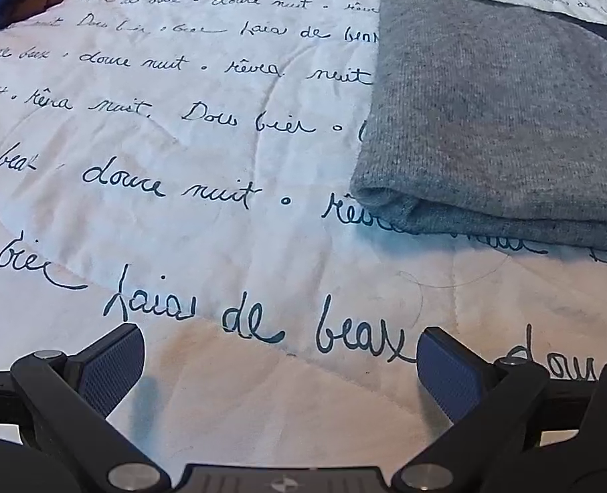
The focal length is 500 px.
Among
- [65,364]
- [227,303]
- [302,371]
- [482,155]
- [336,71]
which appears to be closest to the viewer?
[65,364]

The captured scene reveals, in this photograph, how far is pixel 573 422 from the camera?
90mm

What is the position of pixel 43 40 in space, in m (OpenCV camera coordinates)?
(-0.230, -0.180, 0.372)

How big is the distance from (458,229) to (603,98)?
0.411 ft

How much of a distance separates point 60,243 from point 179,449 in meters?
0.113

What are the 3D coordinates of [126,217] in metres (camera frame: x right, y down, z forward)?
(-0.080, -0.013, 0.218)

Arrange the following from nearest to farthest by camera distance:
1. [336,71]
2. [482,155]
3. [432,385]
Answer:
[432,385] < [482,155] < [336,71]

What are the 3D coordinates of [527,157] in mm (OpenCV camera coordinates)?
(99, -38, 203)

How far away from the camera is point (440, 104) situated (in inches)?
8.70

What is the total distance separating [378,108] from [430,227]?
0.196 feet

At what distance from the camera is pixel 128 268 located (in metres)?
0.196

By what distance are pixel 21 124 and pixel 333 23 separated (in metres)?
0.251

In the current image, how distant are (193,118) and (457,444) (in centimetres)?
24.9

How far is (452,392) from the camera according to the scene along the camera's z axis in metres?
0.121

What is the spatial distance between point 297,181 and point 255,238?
40mm

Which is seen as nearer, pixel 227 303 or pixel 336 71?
pixel 227 303

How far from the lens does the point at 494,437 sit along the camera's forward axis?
0.071m

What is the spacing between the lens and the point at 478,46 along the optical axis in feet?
0.826

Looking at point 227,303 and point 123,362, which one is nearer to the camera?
point 123,362

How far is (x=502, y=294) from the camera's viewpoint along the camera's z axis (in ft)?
0.600

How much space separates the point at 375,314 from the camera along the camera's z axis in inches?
7.15

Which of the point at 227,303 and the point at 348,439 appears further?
the point at 227,303

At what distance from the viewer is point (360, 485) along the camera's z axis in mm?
59
